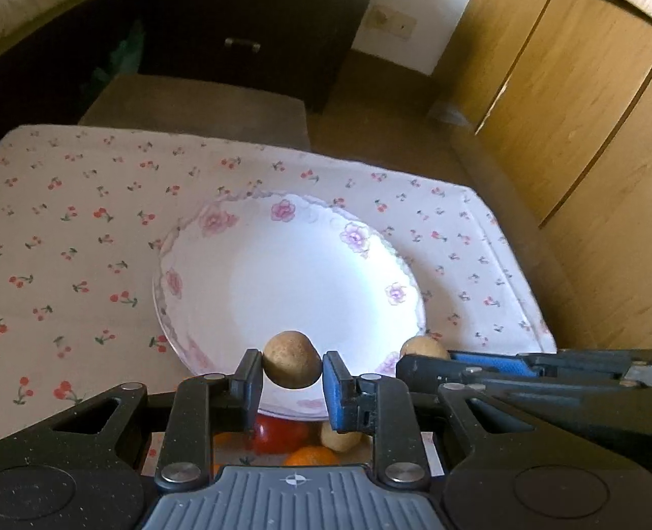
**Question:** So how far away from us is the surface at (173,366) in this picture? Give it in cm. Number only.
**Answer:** 21.3

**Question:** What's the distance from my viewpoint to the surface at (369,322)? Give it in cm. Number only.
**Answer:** 27.6

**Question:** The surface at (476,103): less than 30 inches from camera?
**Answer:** No

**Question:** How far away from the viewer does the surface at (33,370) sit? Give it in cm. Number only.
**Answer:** 17.1

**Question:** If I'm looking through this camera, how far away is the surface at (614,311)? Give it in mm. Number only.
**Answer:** 587

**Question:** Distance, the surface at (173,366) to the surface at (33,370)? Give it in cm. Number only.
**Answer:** 9.1

